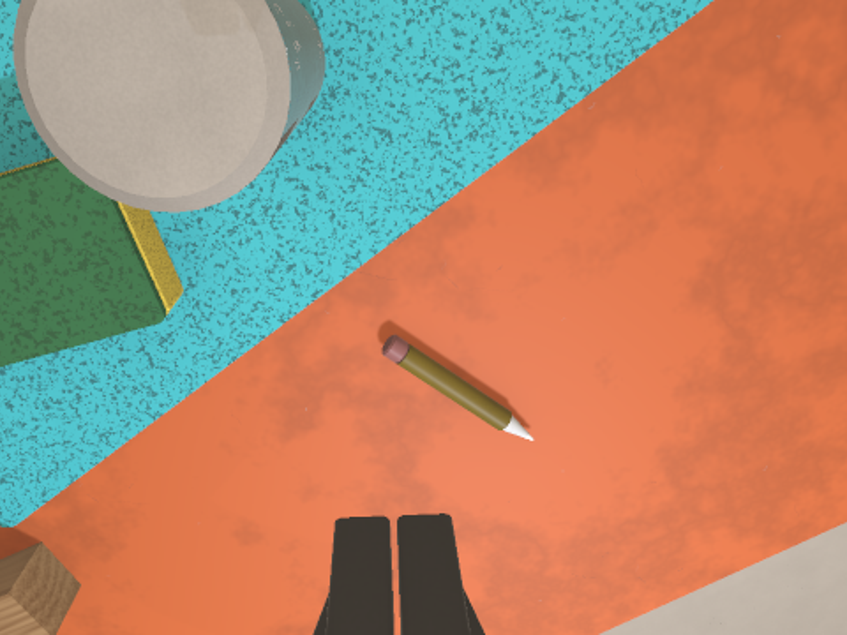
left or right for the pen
right
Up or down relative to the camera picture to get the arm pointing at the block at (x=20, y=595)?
down
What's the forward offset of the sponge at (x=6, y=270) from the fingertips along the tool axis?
roughly 0.161 metres
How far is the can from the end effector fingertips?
roughly 0.095 metres
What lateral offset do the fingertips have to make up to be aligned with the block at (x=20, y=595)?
left by 0.175 metres
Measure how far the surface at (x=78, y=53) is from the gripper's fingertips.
roughly 0.107 metres
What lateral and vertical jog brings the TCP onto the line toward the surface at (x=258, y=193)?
left by 0.051 metres, up by 0.008 metres
